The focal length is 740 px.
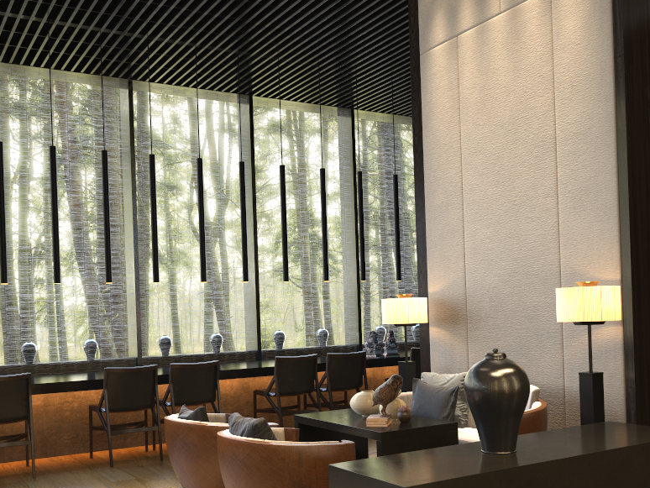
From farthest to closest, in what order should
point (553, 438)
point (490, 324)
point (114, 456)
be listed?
1. point (114, 456)
2. point (490, 324)
3. point (553, 438)

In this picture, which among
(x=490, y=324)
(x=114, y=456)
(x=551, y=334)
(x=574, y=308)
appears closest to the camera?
(x=574, y=308)

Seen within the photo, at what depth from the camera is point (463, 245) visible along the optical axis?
5954 millimetres

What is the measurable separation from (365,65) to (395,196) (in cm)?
152

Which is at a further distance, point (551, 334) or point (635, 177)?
point (551, 334)

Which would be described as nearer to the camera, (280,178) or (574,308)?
(574,308)

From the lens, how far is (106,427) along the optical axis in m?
6.12

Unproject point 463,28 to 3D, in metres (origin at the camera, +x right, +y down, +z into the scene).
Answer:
(1.09, -1.68, 6.03)

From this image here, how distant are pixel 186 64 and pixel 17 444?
14.2 feet

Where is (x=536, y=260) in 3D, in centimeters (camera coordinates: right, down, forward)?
(150, 12, 529)

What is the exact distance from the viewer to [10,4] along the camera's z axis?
653cm

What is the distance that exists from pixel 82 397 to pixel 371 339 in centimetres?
315

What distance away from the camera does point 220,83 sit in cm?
889

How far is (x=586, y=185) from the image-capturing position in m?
4.94

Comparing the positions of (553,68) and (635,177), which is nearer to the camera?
(635,177)

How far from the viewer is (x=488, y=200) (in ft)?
18.8

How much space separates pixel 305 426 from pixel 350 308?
5021mm

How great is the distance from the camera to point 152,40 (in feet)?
24.5

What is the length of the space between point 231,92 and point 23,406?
15.7 feet

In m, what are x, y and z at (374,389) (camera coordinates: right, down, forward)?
(0.57, 1.67, 8.45)

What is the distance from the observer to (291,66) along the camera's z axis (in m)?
8.48

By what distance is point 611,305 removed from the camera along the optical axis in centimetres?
439

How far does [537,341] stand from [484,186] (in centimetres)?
128
